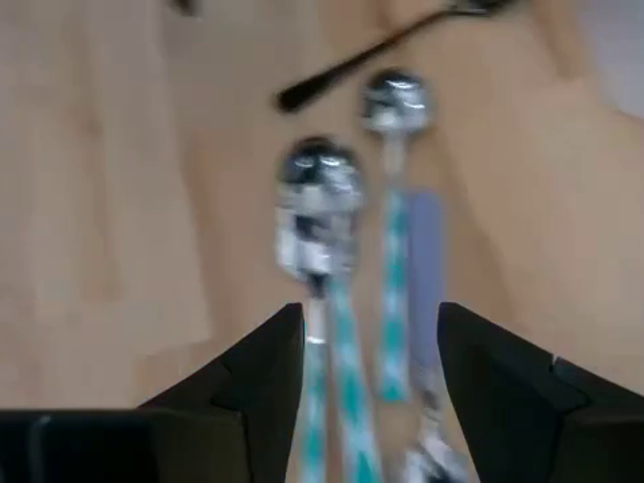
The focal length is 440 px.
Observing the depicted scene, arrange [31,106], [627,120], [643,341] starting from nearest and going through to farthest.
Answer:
[643,341], [627,120], [31,106]

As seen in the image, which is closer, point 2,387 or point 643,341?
point 643,341

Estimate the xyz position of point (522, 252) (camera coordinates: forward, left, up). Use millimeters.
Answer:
(203, -96, -5)

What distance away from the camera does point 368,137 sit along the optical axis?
0.232 m

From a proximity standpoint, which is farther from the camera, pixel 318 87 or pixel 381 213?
pixel 318 87

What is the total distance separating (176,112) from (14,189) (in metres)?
0.104

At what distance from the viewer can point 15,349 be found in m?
0.226

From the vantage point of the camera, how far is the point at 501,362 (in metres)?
0.074

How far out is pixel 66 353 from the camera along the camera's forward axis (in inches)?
8.71

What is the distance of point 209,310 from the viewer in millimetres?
217

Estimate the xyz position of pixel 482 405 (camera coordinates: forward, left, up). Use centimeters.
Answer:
(8.2, -3.1, -3.1)

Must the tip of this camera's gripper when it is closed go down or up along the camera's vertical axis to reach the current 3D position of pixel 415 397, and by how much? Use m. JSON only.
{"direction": "down", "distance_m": 0.050}

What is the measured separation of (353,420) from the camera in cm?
19.2

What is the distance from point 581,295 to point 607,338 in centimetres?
2.1

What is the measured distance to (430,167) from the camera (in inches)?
8.75

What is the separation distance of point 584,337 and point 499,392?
0.143m

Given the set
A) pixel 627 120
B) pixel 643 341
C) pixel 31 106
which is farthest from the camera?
pixel 31 106

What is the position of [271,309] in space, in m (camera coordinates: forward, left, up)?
(0.212, 0.024, -0.033)

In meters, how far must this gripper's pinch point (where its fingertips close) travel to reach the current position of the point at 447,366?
0.020

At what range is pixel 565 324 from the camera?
7.52 inches

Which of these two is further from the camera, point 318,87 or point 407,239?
point 318,87

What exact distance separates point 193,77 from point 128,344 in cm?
15.6

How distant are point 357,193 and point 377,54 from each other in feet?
0.286

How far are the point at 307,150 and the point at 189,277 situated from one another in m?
0.088

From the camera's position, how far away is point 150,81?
26.4 centimetres

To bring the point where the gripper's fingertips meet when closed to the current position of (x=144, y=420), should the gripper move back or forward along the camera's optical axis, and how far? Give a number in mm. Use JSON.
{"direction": "back", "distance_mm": 74}

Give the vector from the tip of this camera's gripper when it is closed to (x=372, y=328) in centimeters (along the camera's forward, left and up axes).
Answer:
(9.4, -0.9, -2.1)
